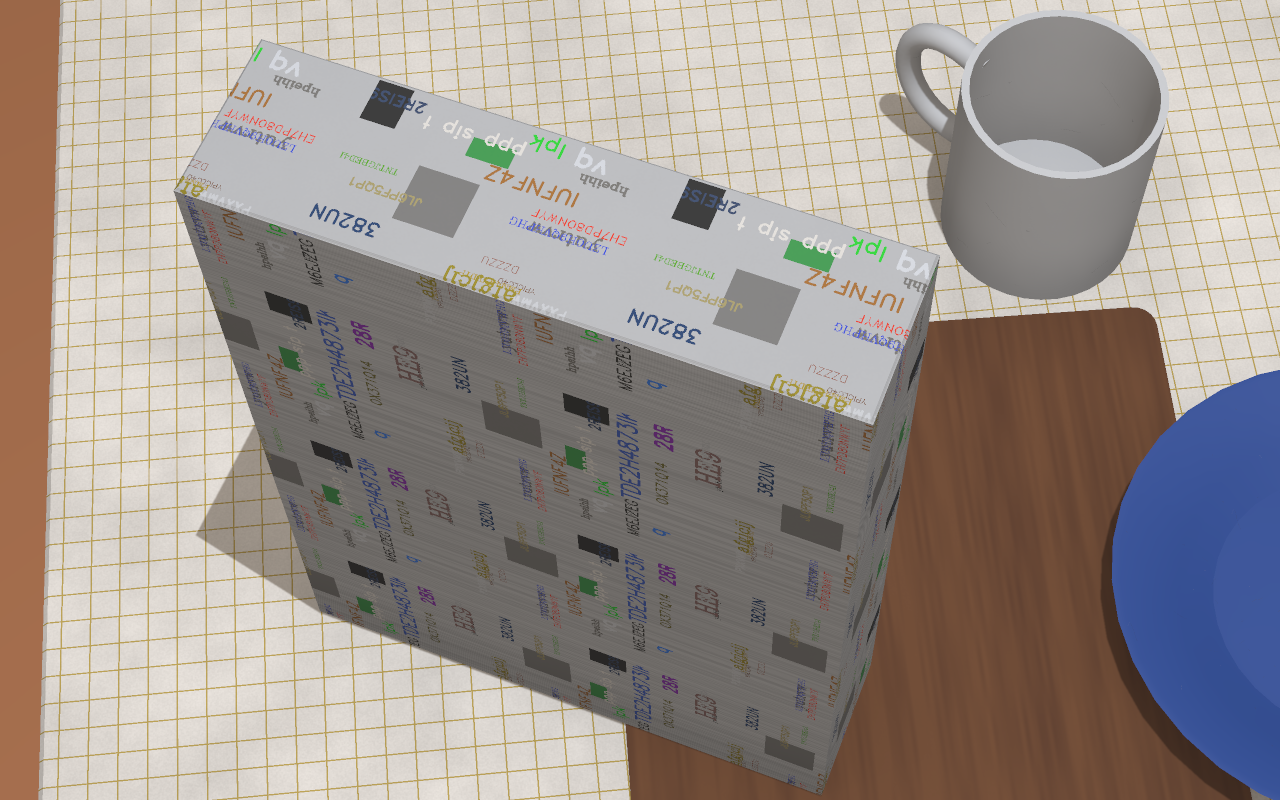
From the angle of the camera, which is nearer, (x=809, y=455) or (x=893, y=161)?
(x=809, y=455)

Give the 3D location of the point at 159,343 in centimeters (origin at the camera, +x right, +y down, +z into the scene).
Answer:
(-18.8, -2.2, 93.4)

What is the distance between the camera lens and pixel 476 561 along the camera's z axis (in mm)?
774

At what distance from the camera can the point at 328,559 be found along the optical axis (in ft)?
2.710

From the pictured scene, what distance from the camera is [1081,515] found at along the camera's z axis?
0.889 m

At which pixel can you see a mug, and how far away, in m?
(1049, 120), 0.954 m

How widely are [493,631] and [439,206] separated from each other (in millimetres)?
238

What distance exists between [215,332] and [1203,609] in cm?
39.1

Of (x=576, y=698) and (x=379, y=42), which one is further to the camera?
(x=379, y=42)

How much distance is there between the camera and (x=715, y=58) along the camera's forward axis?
3.262 feet

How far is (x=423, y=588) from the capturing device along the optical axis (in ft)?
2.672

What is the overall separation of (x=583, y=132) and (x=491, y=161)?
34.9 cm

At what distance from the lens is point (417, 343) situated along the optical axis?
653 millimetres

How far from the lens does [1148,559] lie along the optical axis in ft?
2.830

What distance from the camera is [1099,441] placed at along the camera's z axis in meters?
0.904

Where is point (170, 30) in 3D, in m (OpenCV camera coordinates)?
(-0.198, -0.156, 1.007)

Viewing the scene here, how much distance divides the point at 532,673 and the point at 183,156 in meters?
0.279

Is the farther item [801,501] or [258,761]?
[258,761]
